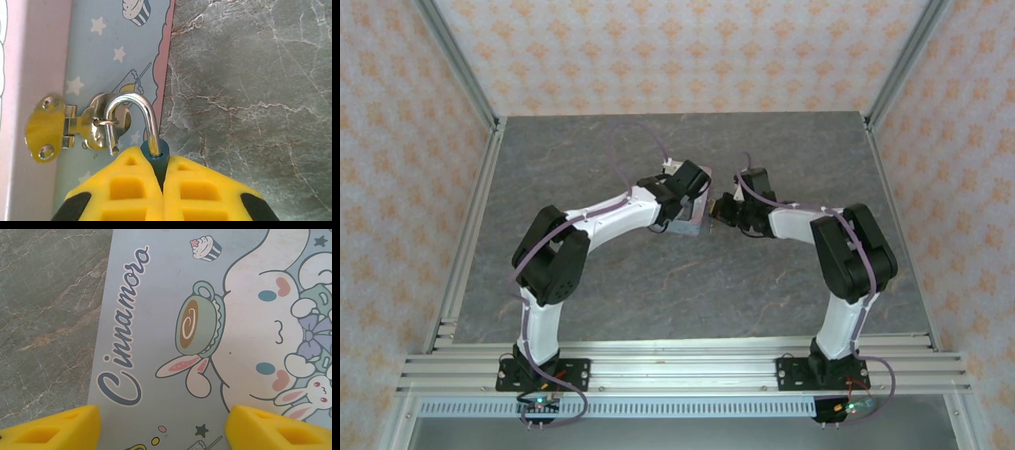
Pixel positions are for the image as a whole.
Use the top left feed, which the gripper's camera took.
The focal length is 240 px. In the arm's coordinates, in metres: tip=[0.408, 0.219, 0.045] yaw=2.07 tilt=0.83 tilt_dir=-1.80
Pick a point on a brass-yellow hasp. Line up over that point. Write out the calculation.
Brass-yellow hasp: at (47, 136)
Where the gripper would land: (202, 152)
Offset right in the picture ~ -0.018 m
Offset up in the picture ~ 0.015 m
Picture right, in the arm's axes = (cos(yaw), sin(yaw)) = (cos(2.07), sin(2.07)) = (-0.479, 0.878)
Picture up, in the arm's axes = (-sin(yaw), cos(yaw)) = (-0.878, -0.479)
Move = offset right * picture right + offset up * picture up = -0.018 * (-0.479, 0.878) + 0.015 * (-0.878, -0.479) = (-0.005, -0.023) m
Target = tip + move = (0.408, 0.219) + (-0.005, -0.023) = (0.403, 0.196) m
Length of the move = sqrt((-0.005)**2 + (-0.023)**2) = 0.024 m
Lined up before moving (within 0.02 m)? 0.024 >= 0.02, so no
